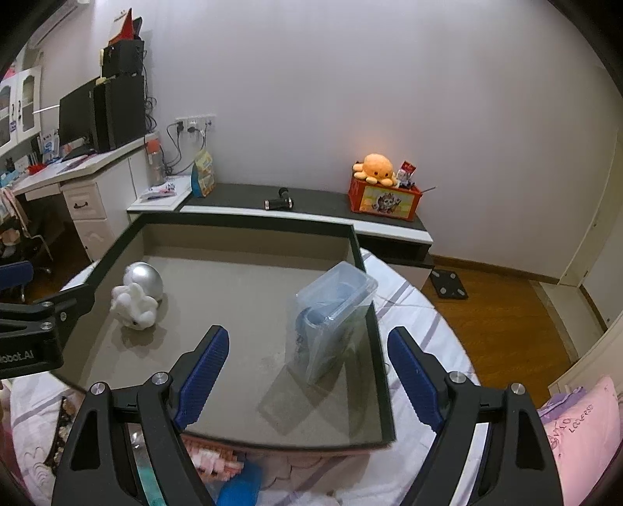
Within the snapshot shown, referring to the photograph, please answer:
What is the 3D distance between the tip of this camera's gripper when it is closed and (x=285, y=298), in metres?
0.125

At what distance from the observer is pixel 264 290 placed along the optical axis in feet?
0.841

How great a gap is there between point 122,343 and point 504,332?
1.731 metres

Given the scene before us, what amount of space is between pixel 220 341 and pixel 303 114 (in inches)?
45.67

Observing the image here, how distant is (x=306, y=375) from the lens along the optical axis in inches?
6.94

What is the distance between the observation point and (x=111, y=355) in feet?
0.541

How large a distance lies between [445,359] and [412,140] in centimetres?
117.3

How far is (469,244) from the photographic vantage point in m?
1.402

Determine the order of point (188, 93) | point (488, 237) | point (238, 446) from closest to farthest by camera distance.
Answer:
point (238, 446) → point (188, 93) → point (488, 237)

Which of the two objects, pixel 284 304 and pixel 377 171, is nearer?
pixel 284 304

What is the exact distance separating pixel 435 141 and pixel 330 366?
4.209 feet

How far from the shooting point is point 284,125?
3.336 ft

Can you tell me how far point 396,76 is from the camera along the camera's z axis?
2.647ft

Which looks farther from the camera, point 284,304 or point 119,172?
point 119,172

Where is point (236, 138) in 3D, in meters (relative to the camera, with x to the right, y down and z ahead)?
(-0.355, -0.649, 1.055)

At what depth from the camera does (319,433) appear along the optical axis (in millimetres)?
150

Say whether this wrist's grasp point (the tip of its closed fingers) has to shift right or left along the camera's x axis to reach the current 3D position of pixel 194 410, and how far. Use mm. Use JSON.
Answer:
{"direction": "left", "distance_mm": 40}

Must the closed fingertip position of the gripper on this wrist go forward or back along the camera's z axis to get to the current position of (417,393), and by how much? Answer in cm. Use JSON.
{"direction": "back", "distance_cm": 5.6}

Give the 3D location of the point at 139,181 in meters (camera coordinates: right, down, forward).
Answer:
(-0.855, -0.439, 0.958)

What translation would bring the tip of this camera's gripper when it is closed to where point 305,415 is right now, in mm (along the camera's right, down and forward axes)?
(-2, 79, 32)

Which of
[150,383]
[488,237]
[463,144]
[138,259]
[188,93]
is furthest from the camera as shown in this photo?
[488,237]

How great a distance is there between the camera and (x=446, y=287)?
1.320 metres

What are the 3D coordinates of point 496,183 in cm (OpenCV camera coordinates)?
(119.3, -52.9, 109.1)

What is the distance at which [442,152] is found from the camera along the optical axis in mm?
1038

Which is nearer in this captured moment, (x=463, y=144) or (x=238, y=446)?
(x=238, y=446)

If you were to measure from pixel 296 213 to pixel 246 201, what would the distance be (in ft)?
0.825

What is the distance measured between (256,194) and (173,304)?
979 mm
